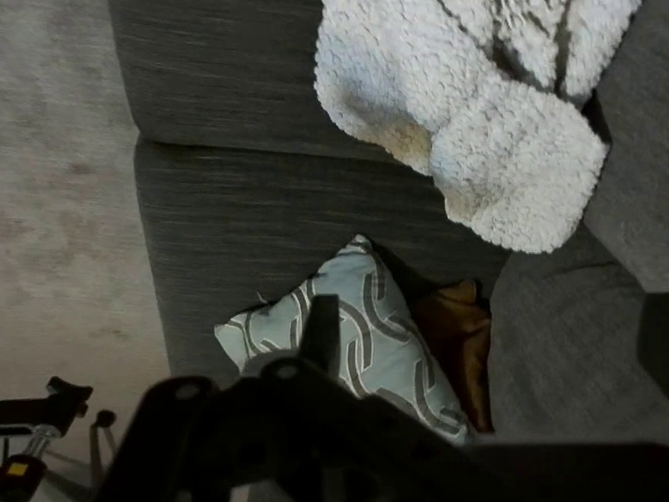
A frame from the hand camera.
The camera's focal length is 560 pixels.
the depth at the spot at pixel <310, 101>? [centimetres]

81.0cm

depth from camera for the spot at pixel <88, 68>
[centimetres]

134.7cm

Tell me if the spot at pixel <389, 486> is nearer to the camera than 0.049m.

nope

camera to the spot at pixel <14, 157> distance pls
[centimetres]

152.1cm

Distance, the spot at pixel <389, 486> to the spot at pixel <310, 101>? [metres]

0.772m

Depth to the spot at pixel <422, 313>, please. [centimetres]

93.2cm

